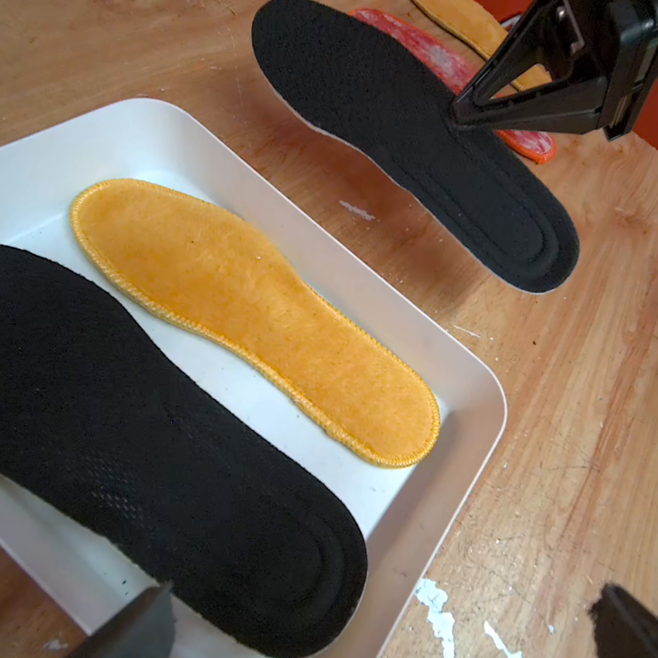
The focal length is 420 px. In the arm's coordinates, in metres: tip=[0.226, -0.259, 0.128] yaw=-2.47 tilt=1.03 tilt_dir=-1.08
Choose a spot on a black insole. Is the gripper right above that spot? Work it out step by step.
Black insole: pixel (50, 387)
Where the gripper would land: (314, 617)
Offset right in the picture: about -0.119 m
Offset up in the picture: about 0.079 m
Picture right, in the arm's axes = (cos(yaw), sin(yaw)) = (cos(-2.47), sin(-2.47)) = (-0.783, -0.622)
Picture up, in the arm's axes = (-sin(yaw), cos(yaw)) = (0.622, -0.783)
Move = offset right * picture right + offset up * picture up = -0.119 * (-0.783, -0.622) + 0.079 * (0.622, -0.783) = (0.142, 0.012) m
Target = tip + move = (0.226, -0.259) + (0.142, 0.012) = (0.368, -0.247) m
Length of the move = sqrt(0.142^2 + 0.012^2) = 0.143 m
Lined up (within 0.02 m)? 0.143 >= 0.02, so no
